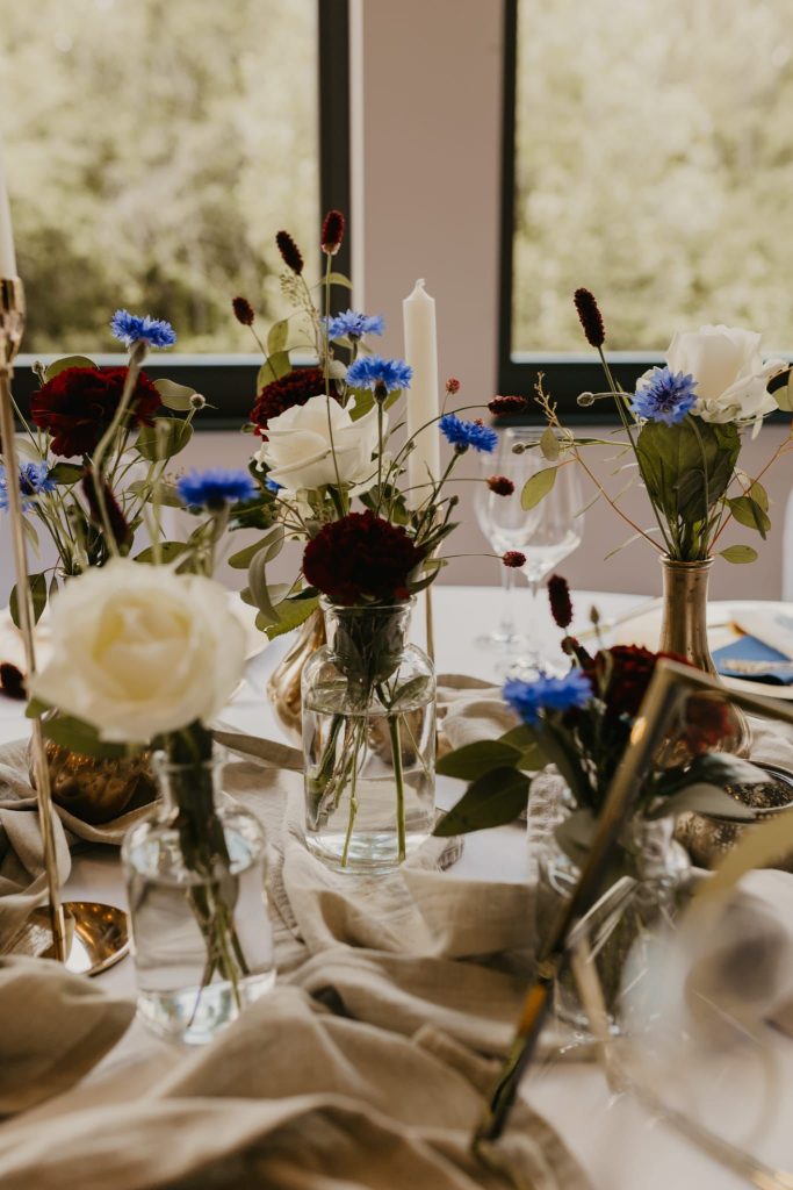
* **width of the flower arrangement seen at (340,450) in scene:** 13.1 centimetres
* **the clear glass vase seen at (197,905) width:** 6.0 centimetres
* **the wine glass seen at (546,538) length estimate:** 18.8 centimetres
* **the gold metal vase seen at (699,656) long side:** 11.2 centimetres
* **dist the wine glass seen at (546,538) to the clear glass vase seen at (197,905):** 63.4 centimetres
* **the clear glass vase seen at (197,905) major axis length:** 12.3 centimetres
